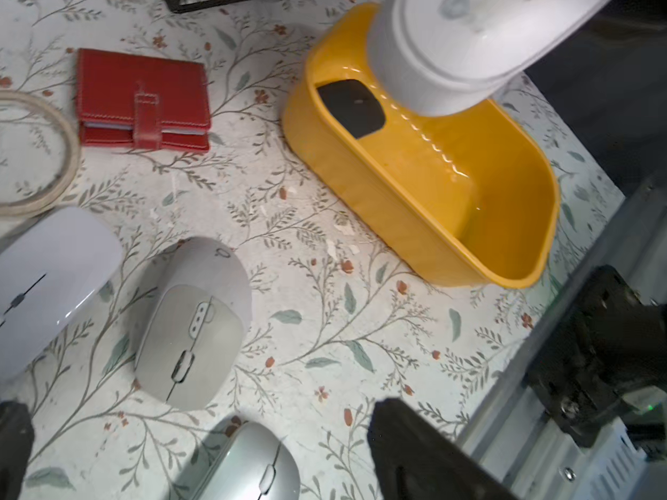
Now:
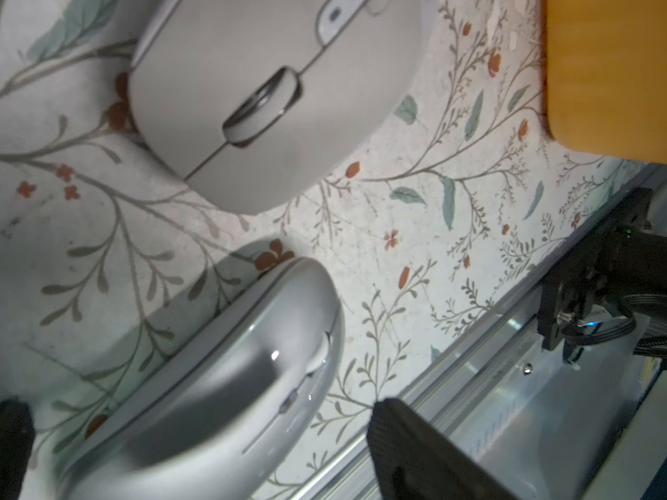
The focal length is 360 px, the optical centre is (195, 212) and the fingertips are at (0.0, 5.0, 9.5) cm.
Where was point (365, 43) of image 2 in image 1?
[212, 329]
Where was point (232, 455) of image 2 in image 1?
out of view
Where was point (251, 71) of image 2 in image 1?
[173, 356]
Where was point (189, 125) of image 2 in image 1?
[160, 379]
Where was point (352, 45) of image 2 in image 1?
[205, 334]
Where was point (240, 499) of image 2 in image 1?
out of view
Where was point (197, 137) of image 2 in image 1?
[164, 383]
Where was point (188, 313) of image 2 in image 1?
[194, 472]
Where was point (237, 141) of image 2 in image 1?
[178, 381]
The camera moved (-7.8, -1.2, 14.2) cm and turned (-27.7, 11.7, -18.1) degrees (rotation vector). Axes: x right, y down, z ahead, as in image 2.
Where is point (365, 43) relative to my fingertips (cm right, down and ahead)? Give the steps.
Same point in image 1: (212, 329)
Lens distortion: small
Without the rotation = (212, 329) rotated by (27.7, -11.7, 18.1) degrees = (129, 141)
Disparity in x = 129 - 365 = -236 px
Pixels from centre = 129 - 195 = -66 px
Depth = (focal length · move right - pixels from centre · move ahead) / disparity = (360 · (-7.8) - (-66) · 14.2) / (-236) = (-2808 - (-937.2)) / (-236) = -1870.8 / (-236) = 7.9 cm
Right of the camera ≈ 3.7 cm
Down from the camera ≈ -3.5 cm
From the fingertips = (right, down, depth) - fingertips = (3.7, -3.5, 7.9) - (0.0, 5.0, 9.5) = (3.7, -8.5, -1.6) cm
Between the fingers? no
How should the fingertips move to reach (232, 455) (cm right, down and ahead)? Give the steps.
Same point in image 1: out of view, so can't triangulate
Depth by eye ≈ 10.7 cm
Right of the camera ≈ 1.1 cm
Down from the camera ≈ 6.8 cm
From the fingertips = (right, down, depth) - fingertips = (1.1, 6.8, 10.7) - (0.0, 5.0, 9.5) = (1.1, 1.8, 1.2) cm
Between the fingers? no
